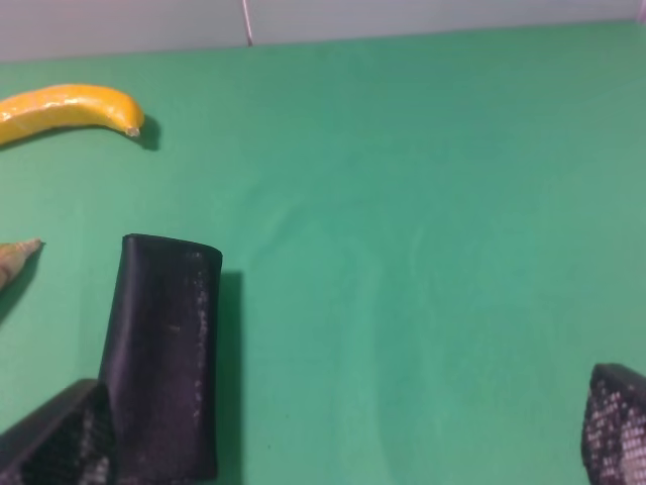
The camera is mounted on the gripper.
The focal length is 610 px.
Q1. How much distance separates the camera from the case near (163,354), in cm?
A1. 36.6

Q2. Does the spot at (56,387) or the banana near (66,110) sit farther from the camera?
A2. banana near (66,110)

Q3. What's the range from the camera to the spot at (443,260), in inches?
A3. 17.4

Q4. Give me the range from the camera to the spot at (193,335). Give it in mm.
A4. 377

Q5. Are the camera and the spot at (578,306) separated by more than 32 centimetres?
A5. yes

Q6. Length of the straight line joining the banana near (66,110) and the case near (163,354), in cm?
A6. 29.3

